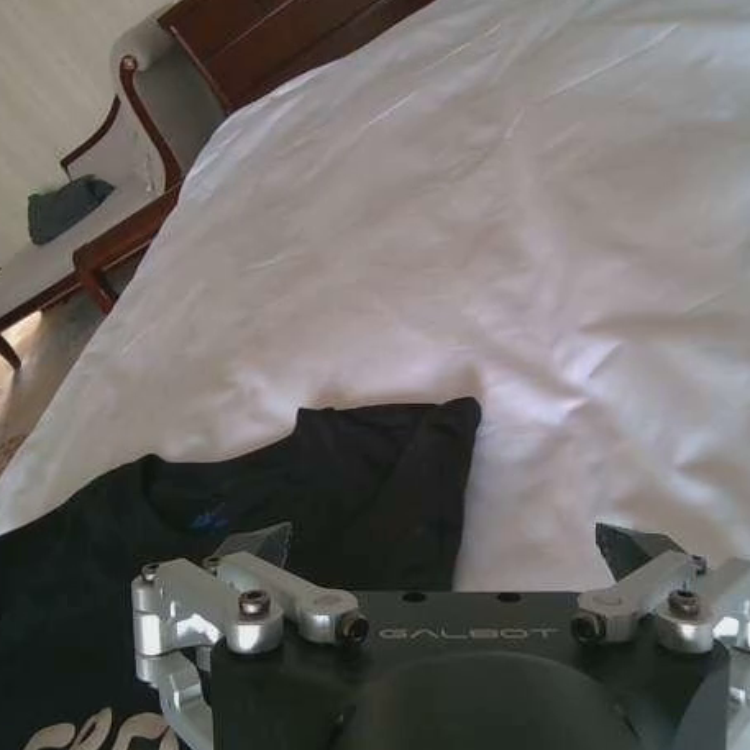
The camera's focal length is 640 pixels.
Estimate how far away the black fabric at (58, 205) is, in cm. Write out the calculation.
Physical size: about 45.1 cm
Edges: (28, 226), (99, 179)
Size in the image = sqrt((99 - 28)^2 + (226 - 179)^2) = 85 px
Distance from the camera = focal length * physical size / size in the image = 640 * 45.1 / 85 = 339.6 cm
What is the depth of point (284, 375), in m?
0.528
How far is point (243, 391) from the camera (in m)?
0.548
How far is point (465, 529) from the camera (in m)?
0.352
